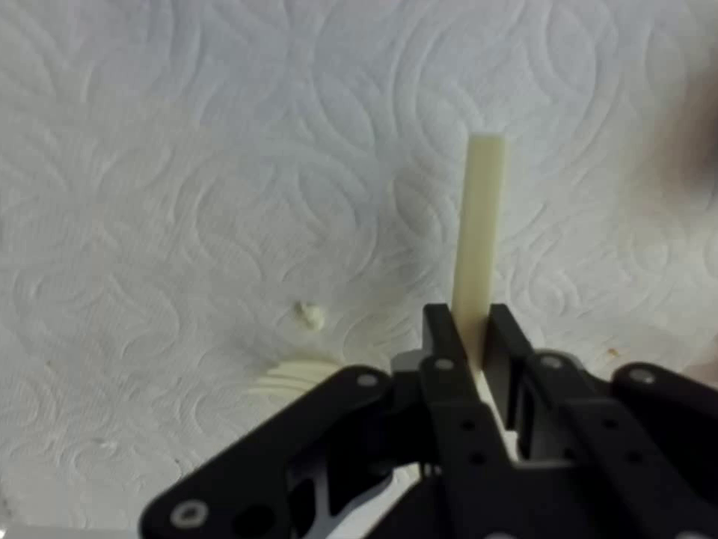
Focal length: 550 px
the pale yellow spoon at pixel (481, 224) distance to camera: 151 mm.
the point at (247, 23) depth value: 128 mm.
the point at (13, 364) observed depth: 200 mm.
nearer of the point at (47, 323) and the point at (598, 147): The point at (598, 147).
the point at (175, 454) compared to the point at (171, 309), nearer: The point at (171, 309).
the point at (572, 196) depth: 167 mm.
distance the point at (47, 323) to the point at (171, 309): 42 mm.
